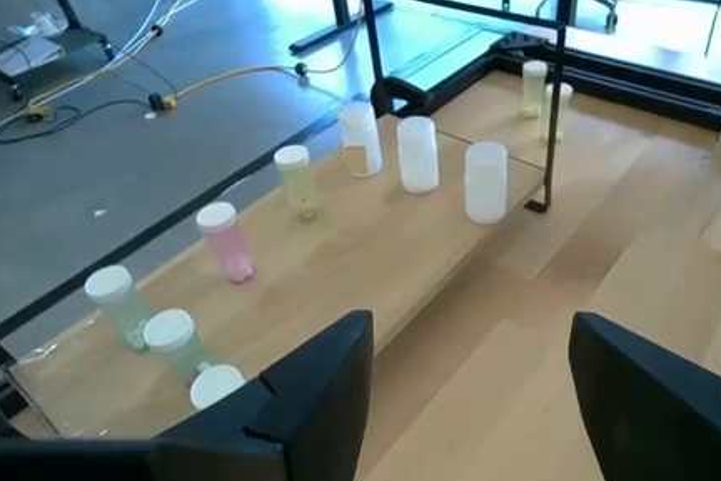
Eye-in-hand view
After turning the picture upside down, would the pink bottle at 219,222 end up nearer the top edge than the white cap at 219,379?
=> no
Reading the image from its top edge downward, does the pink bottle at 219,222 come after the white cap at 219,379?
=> no
